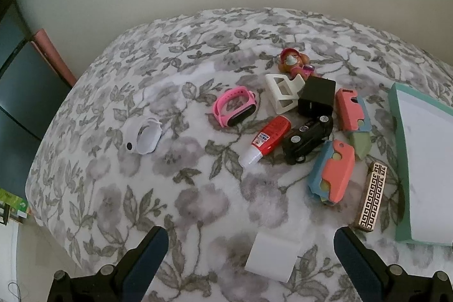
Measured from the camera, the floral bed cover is 23.6 centimetres away.
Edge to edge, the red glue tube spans 2.5 centimetres.
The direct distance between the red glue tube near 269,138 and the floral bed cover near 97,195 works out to 26.9 centimetres.
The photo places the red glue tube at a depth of 21.5 centimetres.
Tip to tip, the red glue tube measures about 7.6 centimetres.
